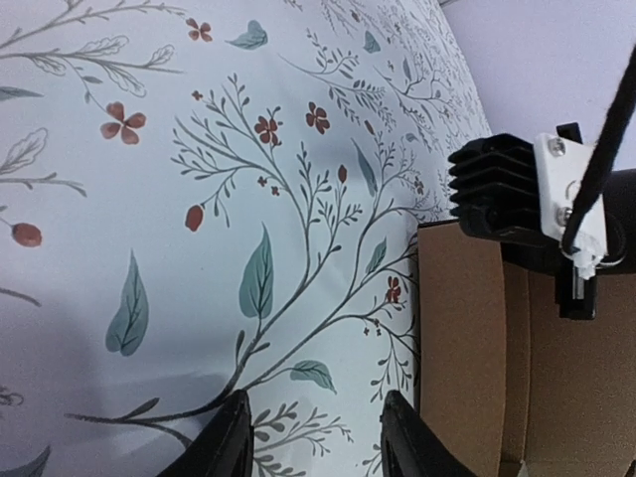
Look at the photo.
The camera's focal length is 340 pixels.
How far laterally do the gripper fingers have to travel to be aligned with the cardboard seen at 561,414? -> Looks like 185mm to the right.
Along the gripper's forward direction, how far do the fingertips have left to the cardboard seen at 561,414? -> 47mm forward.
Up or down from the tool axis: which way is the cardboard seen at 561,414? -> Go down.
